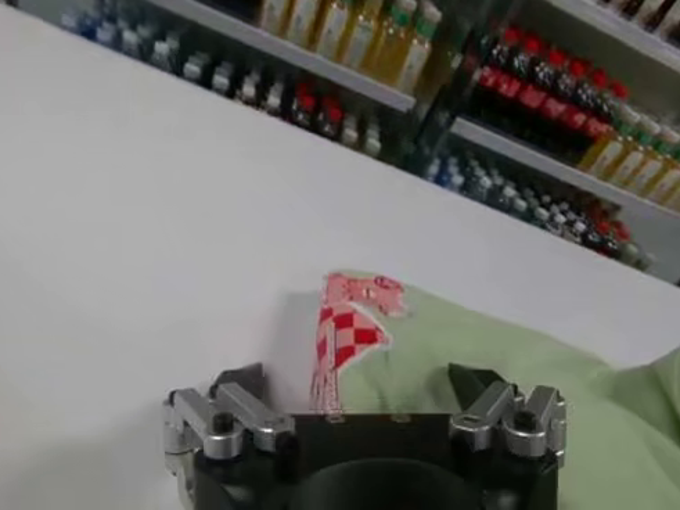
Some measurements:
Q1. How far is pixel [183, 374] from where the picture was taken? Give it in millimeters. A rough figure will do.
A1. 211

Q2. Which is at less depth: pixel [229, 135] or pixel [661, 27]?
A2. pixel [229, 135]

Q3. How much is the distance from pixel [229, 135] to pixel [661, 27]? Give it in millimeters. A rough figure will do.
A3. 1278

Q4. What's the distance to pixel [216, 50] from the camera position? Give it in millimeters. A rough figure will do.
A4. 1328

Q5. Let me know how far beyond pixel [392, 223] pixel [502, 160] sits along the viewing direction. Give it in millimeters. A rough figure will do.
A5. 1153

